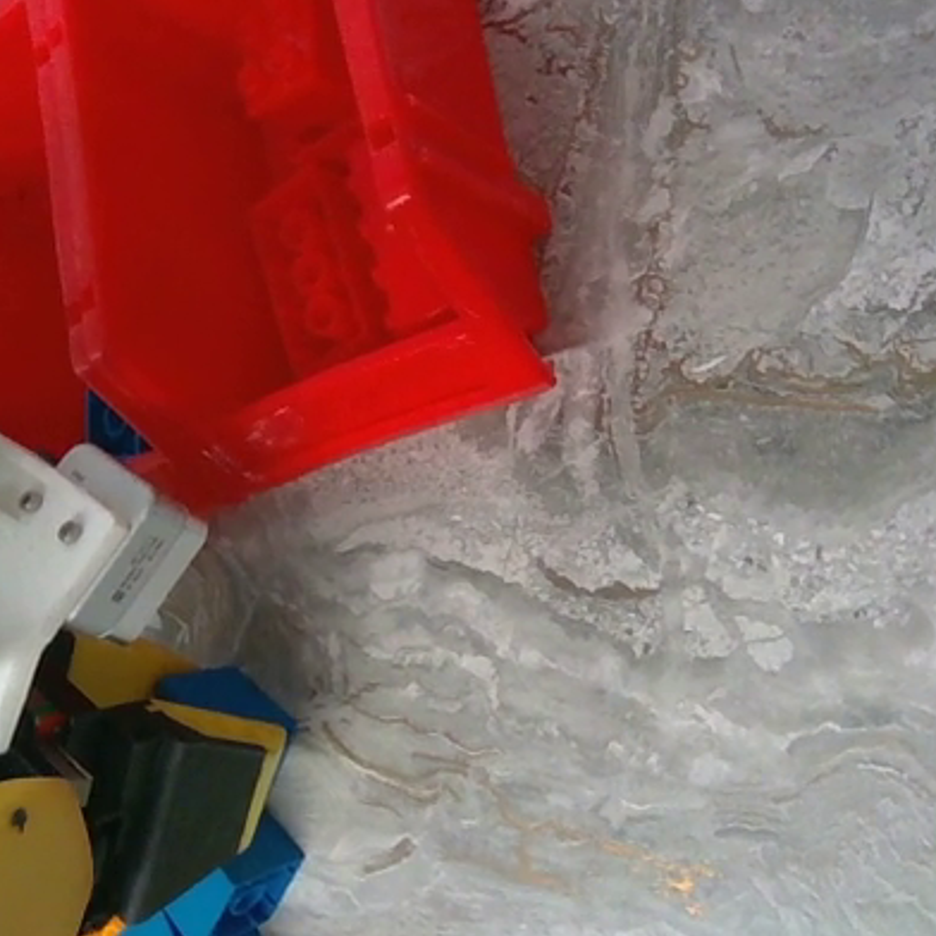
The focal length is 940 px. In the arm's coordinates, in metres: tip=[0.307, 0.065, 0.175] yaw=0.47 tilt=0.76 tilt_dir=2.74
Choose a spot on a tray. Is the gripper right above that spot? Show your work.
Tray: pixel (462, 180)
Where the gripper would land: (884, 665)
Offset right in the picture: about -0.081 m
Offset up in the picture: about 0.123 m
Picture right, in the arm's axes = (cos(yaw), sin(yaw)) = (cos(0.47), sin(0.47)) = (0.892, 0.453)
Picture up, in the arm's axes = (-sin(yaw), cos(yaw)) = (-0.453, 0.892)
Move = offset right * picture right + offset up * picture up = -0.081 * (0.892, 0.453) + 0.123 * (-0.453, 0.892) = (-0.128, 0.073) m
New position = tip + move = (0.307, 0.065) + (-0.128, 0.073) = (0.179, 0.138) m
Distance to move = sqrt((-0.128)^2 + 0.073^2) = 0.147 m
Lined up (within 0.02 m)? 0.147 >= 0.02, so no
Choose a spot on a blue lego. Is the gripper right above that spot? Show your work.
Blue lego: pixel (225, 691)
Where the gripper would land: (884, 665)
Offset right in the picture: about -0.221 m
Offset up in the picture: about -0.015 m
Picture right, in the arm's axes = (cos(yaw), sin(yaw)) = (cos(0.47), sin(0.47)) = (0.892, 0.453)
Picture up, in the arm's axes = (-sin(yaw), cos(yaw)) = (-0.453, 0.892)
Move = offset right * picture right + offset up * picture up = -0.221 * (0.892, 0.453) + (-0.015) * (-0.453, 0.892) = (-0.190, -0.113) m
New position = tip + move = (0.307, 0.065) + (-0.190, -0.113) = (0.117, -0.048) m
Distance to move = sqrt((-0.190)^2 + (-0.113)^2) = 0.221 m
Lined up (within 0.02 m)? 0.221 >= 0.02, so no
